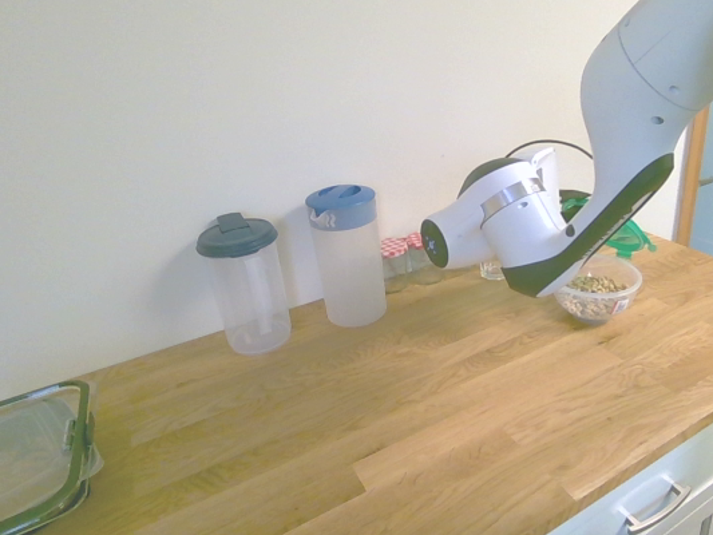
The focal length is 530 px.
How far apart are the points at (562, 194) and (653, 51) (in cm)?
42.8
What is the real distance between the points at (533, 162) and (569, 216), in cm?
14.4
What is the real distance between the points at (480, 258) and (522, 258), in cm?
10.0
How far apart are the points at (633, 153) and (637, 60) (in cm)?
8.4
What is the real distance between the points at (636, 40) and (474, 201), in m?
0.272
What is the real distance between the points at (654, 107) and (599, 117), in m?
0.050
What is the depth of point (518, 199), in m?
0.633
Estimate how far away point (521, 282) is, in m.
0.632
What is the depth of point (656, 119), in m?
0.465
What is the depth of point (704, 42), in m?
0.409
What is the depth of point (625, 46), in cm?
45.7
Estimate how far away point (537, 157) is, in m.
0.781
